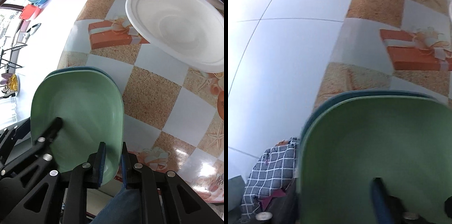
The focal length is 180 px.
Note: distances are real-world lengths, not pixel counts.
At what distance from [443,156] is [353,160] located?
79mm

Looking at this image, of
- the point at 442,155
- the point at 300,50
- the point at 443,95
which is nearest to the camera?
the point at 442,155

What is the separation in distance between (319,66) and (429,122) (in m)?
0.691

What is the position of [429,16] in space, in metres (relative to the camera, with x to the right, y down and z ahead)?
(0.106, -0.118, 0.170)

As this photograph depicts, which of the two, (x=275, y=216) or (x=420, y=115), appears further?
(x=420, y=115)

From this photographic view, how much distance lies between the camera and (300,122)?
725 millimetres

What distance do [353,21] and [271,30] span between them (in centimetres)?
83.1

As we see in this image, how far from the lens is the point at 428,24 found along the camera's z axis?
168 mm

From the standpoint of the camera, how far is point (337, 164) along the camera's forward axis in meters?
0.122

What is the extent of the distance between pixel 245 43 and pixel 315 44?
16.00 inches

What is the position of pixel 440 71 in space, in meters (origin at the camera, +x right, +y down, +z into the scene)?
(0.101, -0.044, 0.156)

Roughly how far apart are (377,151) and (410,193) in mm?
44

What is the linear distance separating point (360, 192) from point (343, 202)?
14 millimetres

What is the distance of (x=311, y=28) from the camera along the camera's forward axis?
0.811 metres

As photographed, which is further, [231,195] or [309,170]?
[231,195]

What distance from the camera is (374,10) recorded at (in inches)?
6.81

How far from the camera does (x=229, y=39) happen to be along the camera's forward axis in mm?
847

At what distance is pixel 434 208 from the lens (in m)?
0.116

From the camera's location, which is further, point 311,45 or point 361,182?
point 311,45

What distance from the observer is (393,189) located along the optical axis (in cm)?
12.1

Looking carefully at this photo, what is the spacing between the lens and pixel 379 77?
0.157 m

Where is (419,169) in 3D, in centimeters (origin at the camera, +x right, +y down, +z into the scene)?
(6.5, 4.5, 12.7)

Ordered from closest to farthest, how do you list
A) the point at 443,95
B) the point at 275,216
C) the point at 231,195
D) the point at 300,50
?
the point at 275,216 < the point at 443,95 < the point at 231,195 < the point at 300,50
